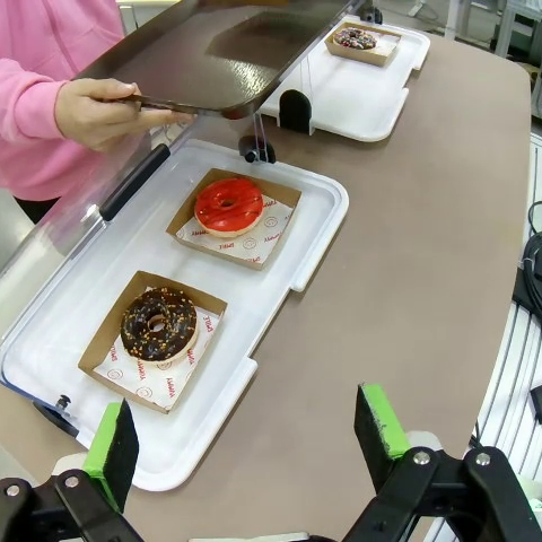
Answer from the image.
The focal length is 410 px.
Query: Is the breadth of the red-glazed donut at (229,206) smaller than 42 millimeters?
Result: No.
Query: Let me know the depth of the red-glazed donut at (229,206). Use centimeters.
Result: 54.1
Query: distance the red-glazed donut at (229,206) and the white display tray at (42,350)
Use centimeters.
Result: 31.8
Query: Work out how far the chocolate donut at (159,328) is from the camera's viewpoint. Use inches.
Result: 18.0
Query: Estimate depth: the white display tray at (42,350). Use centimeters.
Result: 49.6
